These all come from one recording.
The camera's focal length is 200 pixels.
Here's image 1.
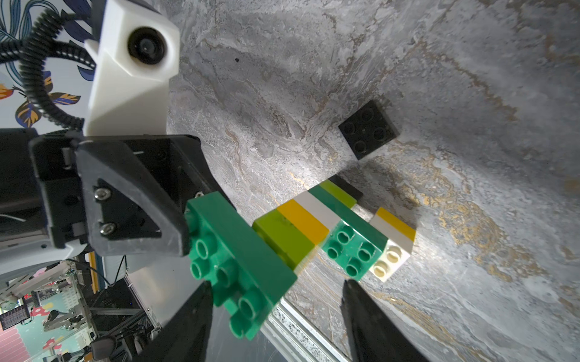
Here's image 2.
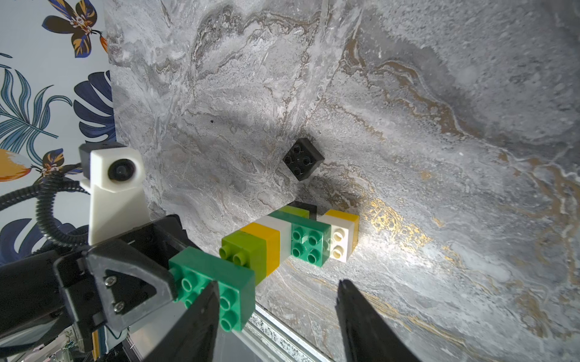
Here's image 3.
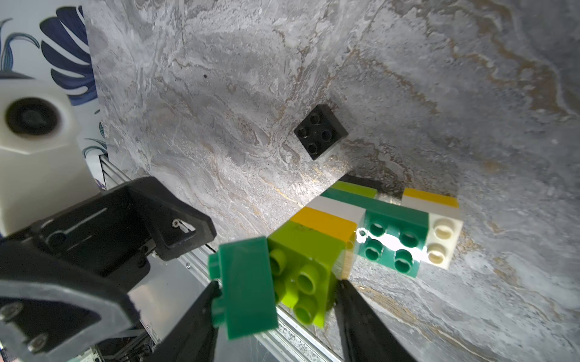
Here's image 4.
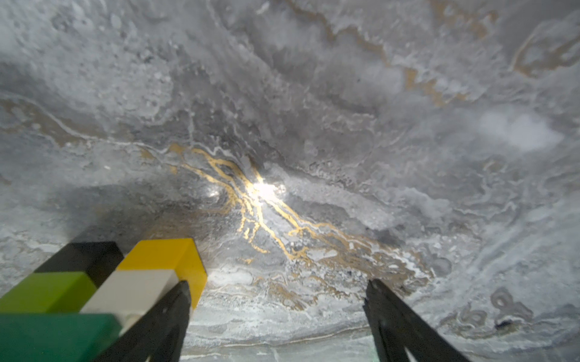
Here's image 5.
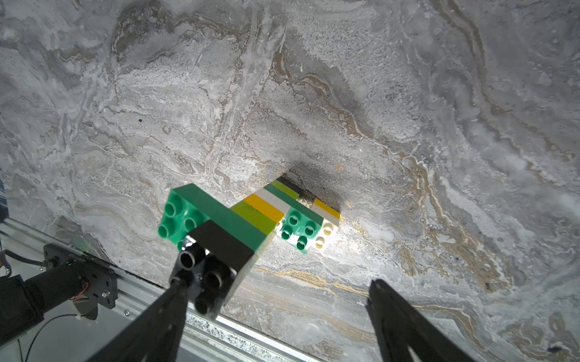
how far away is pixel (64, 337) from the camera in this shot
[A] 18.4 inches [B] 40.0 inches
[A] 18.4 inches
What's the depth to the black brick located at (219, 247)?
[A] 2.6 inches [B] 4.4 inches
[B] 4.4 inches
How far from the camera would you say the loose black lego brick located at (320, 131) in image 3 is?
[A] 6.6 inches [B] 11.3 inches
[A] 6.6 inches
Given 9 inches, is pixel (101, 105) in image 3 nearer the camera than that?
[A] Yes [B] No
[B] No
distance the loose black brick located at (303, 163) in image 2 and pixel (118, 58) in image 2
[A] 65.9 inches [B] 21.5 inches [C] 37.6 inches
[B] 21.5 inches
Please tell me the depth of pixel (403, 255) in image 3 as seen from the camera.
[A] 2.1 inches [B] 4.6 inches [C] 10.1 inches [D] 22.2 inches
[B] 4.6 inches
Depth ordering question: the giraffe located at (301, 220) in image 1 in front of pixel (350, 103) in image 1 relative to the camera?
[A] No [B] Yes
[B] Yes
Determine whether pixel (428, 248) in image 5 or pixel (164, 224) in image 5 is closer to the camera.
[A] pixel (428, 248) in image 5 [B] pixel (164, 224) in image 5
[B] pixel (164, 224) in image 5
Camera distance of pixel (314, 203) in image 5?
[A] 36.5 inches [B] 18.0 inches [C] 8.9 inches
[C] 8.9 inches
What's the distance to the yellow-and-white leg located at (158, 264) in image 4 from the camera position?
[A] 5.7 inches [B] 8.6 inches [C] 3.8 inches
[C] 3.8 inches
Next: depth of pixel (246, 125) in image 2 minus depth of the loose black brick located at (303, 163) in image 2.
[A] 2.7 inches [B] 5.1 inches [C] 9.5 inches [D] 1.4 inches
[A] 2.7 inches
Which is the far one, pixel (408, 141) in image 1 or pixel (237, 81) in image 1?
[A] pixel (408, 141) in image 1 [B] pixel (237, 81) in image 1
[B] pixel (237, 81) in image 1
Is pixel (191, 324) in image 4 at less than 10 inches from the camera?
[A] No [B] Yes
[B] Yes
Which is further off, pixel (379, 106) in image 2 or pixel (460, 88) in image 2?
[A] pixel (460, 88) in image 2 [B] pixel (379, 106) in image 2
[B] pixel (379, 106) in image 2
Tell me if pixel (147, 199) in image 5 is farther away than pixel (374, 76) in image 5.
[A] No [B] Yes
[B] Yes
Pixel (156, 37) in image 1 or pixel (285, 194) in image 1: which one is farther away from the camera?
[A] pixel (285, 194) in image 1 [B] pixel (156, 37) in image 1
[A] pixel (285, 194) in image 1
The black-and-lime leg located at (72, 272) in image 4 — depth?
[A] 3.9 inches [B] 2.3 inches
[A] 3.9 inches
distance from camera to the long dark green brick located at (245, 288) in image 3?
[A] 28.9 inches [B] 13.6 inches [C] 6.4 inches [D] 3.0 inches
[D] 3.0 inches
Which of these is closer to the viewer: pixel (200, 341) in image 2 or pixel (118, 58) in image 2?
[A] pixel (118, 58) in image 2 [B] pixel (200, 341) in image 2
[B] pixel (200, 341) in image 2
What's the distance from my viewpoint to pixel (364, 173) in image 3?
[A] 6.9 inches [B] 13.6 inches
[A] 6.9 inches
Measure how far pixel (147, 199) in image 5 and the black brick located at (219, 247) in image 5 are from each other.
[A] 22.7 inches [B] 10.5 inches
[B] 10.5 inches
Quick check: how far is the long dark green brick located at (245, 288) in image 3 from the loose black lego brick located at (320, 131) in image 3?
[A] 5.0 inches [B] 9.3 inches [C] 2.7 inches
[A] 5.0 inches
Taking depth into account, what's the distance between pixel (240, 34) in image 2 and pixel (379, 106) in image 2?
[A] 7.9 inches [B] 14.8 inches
[A] 7.9 inches
